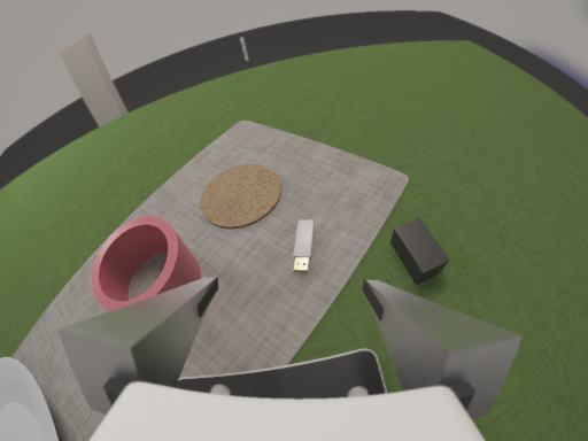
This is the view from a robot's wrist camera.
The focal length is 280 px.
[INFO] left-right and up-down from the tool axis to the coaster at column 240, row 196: left by 2.2 inches / up by 1.5 inches
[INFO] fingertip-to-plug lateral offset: right by 0.4 inches
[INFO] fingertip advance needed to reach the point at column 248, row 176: 6.6 inches
